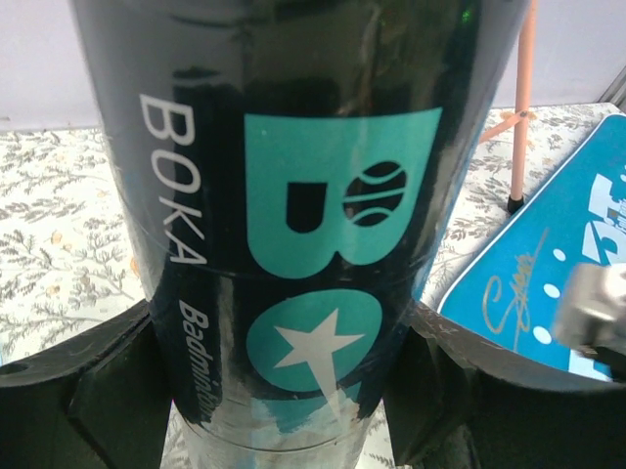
### Depth reading at the point at [59, 440], in m? Just the number.
0.064

### Please report the distance between the lens and the point at [101, 349]. [m] Just the number.
0.084

### Is the point at [414, 409] further away from the camera than the point at [24, 149]?
no

### What's the camera's distance to the point at [372, 382], in m? Just the number.
0.099

### For the point at [408, 347] and the point at [141, 236], which is farther from the camera?
point at [408, 347]

